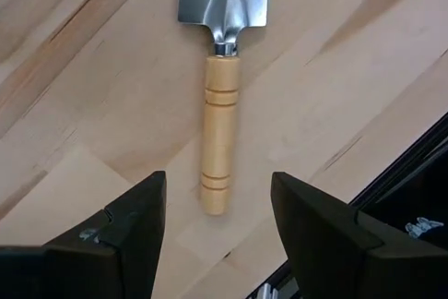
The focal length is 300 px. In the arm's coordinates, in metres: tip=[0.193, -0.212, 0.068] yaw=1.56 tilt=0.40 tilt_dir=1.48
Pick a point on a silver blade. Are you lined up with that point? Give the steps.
Silver blade: at (223, 0)
Spot straight below the gripper: (164, 129)
Error right in the image ~ 0.028 m
Error up in the image ~ 0.065 m
Image right, in the arm's axes = (cos(yaw), sin(yaw)) = (cos(1.56), sin(1.56)) = (0.011, 1.000)
Image up, in the arm's axes = (-sin(yaw), cos(yaw)) = (-1.000, 0.011)
Move = error right * image right + error up * image up = 0.028 * (0.011, 1.000) + 0.065 * (-1.000, 0.011) = (-0.065, 0.029) m
Target = tip + move = (0.193, -0.212) + (-0.065, 0.029) = (0.128, -0.183) m
Distance to move = sqrt((-0.065)**2 + 0.029**2) = 0.071 m
Lined up (within 0.02 m)? 0.071 >= 0.02, so no
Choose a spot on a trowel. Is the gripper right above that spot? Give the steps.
Trowel: at (222, 133)
Spot straight below the gripper: (164, 129)
Error right in the image ~ 0.029 m
Error up in the image ~ -0.002 m
Image right, in the arm's axes = (cos(yaw), sin(yaw)) = (cos(1.56), sin(1.56)) = (0.011, 1.000)
Image up, in the arm's axes = (-sin(yaw), cos(yaw)) = (-1.000, 0.011)
Move = error right * image right + error up * image up = 0.029 * (0.011, 1.000) + (-0.002) * (-1.000, 0.011) = (0.002, 0.029) m
Target = tip + move = (0.193, -0.212) + (0.002, 0.029) = (0.195, -0.183) m
Distance to move = sqrt(0.002**2 + 0.029**2) = 0.029 m
Lined up (within 0.02 m)? 0.029 >= 0.02, so no
